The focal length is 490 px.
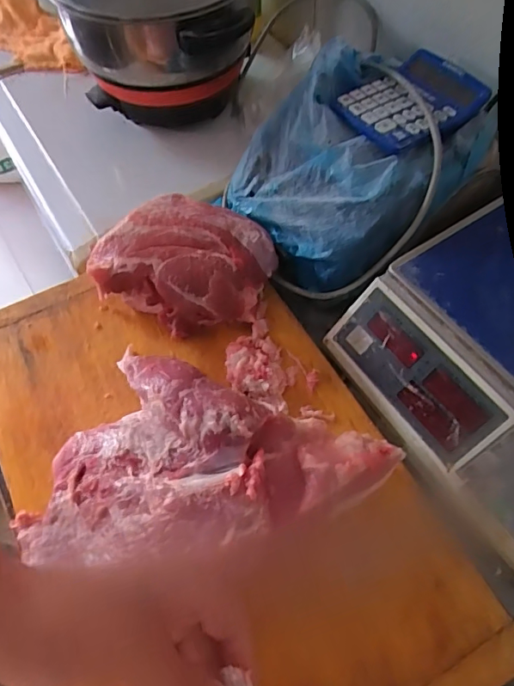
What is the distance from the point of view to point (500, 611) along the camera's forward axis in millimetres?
412

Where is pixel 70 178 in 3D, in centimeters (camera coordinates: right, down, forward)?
(-33.9, -29.9, 88.8)

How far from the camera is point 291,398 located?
530 millimetres

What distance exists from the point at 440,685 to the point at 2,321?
1.912ft

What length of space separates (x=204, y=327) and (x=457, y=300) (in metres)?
0.278

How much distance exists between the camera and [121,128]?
2.661ft

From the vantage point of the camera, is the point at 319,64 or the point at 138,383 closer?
the point at 138,383

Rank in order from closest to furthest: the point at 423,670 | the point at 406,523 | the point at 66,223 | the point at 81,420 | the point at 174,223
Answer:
the point at 423,670 → the point at 406,523 → the point at 81,420 → the point at 174,223 → the point at 66,223

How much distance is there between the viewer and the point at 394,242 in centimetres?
54.9

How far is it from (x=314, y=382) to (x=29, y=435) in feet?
0.992

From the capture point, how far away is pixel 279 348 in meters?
0.555

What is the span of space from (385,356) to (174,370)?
0.756 ft

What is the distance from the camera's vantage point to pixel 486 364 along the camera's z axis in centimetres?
46.4

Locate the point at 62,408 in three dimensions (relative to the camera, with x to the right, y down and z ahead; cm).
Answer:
(-21.0, 7.1, 52.8)

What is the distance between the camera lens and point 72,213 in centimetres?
80.7

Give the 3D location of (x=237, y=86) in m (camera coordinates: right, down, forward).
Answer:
(-0.033, -0.444, 0.848)

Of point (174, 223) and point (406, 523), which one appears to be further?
point (174, 223)

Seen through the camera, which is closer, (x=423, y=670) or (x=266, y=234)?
(x=423, y=670)

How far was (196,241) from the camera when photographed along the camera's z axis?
22.12 inches

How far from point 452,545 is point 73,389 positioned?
41.4 centimetres

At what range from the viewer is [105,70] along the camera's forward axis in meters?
0.699

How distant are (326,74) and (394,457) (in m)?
0.439

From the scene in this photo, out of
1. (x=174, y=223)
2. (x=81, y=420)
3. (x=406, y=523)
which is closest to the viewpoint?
(x=406, y=523)
